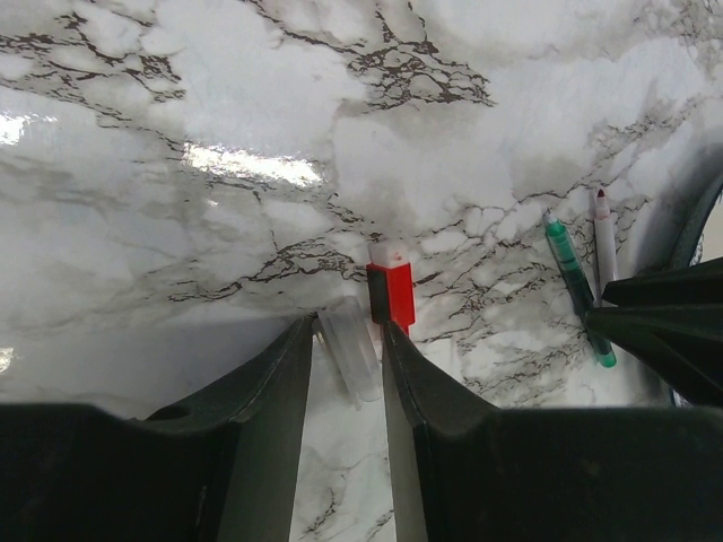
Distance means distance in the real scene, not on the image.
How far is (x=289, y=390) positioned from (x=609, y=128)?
0.218 metres

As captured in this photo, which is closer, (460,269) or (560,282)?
(460,269)

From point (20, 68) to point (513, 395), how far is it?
230 mm

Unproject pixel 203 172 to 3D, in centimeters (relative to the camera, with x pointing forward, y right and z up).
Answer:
(12.5, -4.6, 3.0)

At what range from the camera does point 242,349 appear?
14.2 centimetres

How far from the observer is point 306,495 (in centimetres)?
16.7

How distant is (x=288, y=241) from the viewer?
0.144 metres

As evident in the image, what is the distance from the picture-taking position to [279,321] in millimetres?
147

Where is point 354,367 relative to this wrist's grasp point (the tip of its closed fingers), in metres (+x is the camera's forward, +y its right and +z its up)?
(0.019, 0.002, -0.016)

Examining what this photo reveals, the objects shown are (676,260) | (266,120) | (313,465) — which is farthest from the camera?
(676,260)

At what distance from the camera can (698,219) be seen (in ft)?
0.856

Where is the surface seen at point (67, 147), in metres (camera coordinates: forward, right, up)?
(0.107, -0.072, 0.031)

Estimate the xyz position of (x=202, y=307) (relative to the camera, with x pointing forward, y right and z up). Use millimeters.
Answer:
(132, -48, -9)

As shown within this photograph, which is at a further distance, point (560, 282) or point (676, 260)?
point (676, 260)

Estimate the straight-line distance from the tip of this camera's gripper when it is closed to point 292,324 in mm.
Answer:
18

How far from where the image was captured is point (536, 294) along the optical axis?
8.76 inches

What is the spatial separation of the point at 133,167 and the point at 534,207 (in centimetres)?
17.0

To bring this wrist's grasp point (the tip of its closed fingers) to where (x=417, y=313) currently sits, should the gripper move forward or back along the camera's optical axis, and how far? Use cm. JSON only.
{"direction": "forward", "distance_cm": 3.1}

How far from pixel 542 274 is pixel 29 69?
0.695ft

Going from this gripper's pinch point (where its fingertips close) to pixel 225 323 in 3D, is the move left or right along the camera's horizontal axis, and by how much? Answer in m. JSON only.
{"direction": "left", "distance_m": 0.037}

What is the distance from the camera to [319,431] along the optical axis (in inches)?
6.48

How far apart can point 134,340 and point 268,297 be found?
0.132 feet

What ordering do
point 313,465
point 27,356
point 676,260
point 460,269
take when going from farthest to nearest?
point 676,260, point 460,269, point 313,465, point 27,356

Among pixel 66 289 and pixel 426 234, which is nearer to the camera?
pixel 66 289

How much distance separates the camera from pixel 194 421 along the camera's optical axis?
2.68 inches

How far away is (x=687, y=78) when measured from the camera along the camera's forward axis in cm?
26.7

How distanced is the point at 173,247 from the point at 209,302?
1.9cm
